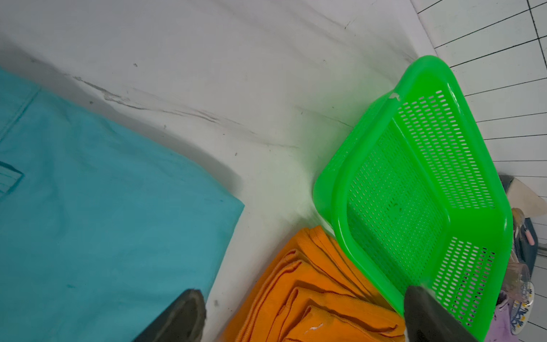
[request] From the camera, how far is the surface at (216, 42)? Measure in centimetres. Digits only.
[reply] 25.6
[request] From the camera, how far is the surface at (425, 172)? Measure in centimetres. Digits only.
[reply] 43.2
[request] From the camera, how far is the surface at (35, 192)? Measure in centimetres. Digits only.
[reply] 19.3
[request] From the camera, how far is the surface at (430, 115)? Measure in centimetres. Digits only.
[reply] 35.0
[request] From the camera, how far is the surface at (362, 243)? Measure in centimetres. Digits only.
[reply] 36.5
